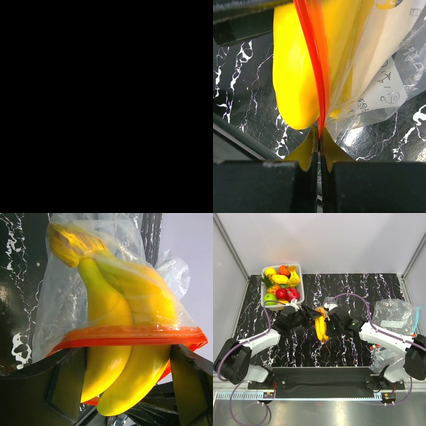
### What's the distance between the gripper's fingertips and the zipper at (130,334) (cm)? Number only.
3.8

